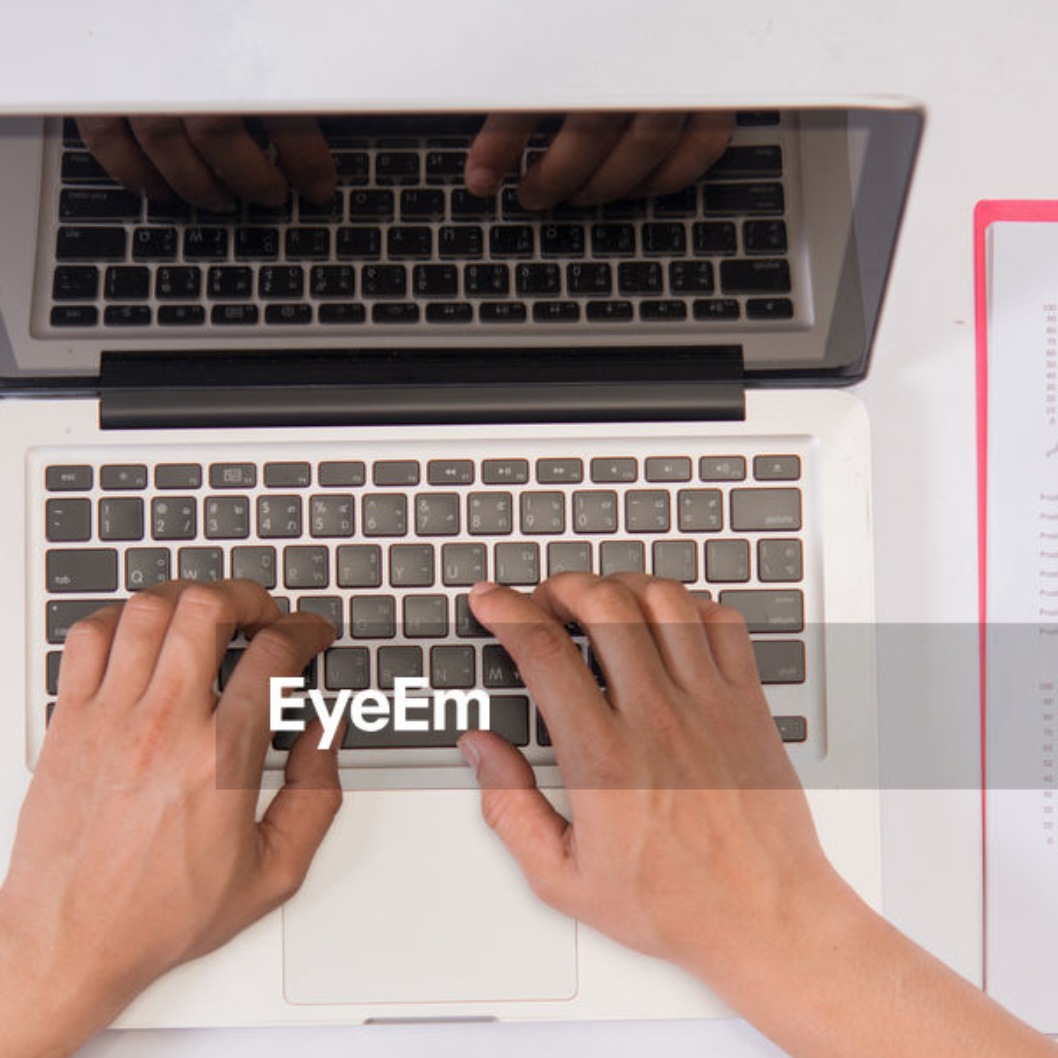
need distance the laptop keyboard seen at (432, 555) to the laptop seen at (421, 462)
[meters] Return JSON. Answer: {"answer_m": 0.033}
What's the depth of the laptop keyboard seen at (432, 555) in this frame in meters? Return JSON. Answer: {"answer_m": 0.525}
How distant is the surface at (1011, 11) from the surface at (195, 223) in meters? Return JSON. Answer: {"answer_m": 0.322}
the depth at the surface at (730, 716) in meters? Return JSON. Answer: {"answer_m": 0.504}
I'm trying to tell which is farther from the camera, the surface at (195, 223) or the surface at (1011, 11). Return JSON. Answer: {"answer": "surface at (1011, 11)"}
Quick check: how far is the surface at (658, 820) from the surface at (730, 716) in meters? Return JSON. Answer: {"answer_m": 0.043}
